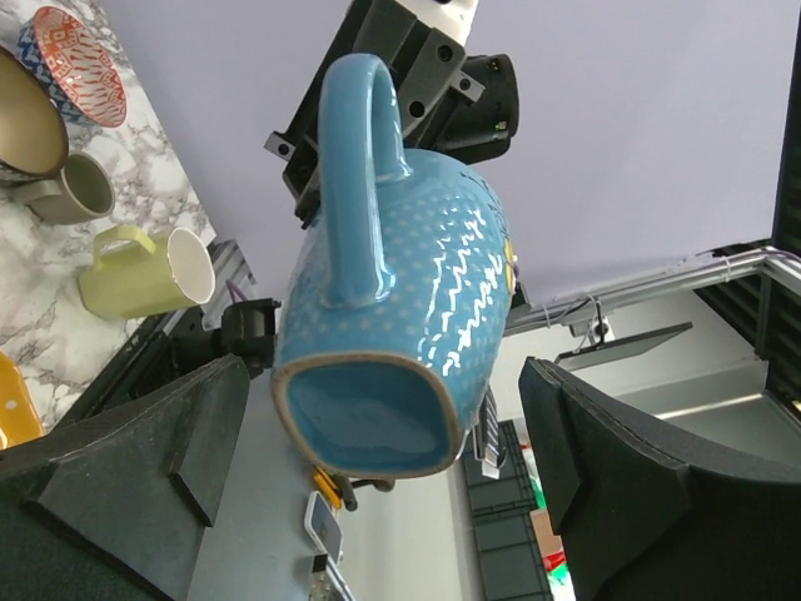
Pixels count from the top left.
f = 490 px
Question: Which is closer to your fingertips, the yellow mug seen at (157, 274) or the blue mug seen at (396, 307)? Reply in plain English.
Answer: Closer one's the blue mug.

